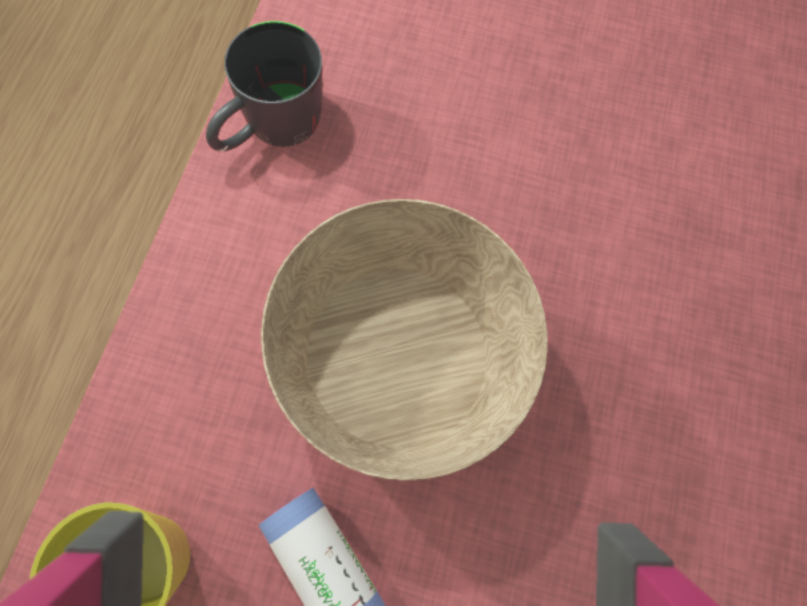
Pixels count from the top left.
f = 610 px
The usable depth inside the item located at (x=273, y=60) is 72 mm.
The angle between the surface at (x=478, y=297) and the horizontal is 68 deg.
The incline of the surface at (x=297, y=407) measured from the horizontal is 76 deg.
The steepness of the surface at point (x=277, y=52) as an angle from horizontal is 86 deg.
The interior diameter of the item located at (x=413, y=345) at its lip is 185 mm.
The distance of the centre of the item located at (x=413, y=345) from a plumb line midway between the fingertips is 117 mm.
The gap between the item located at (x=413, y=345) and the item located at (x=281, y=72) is 108 mm.
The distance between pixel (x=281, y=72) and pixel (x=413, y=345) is 269 mm.
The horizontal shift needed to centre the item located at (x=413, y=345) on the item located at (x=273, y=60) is 239 mm.
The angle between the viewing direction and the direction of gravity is 16 deg.
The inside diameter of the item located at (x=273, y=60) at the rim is 73 mm.
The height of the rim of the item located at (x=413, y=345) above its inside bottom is 85 mm.
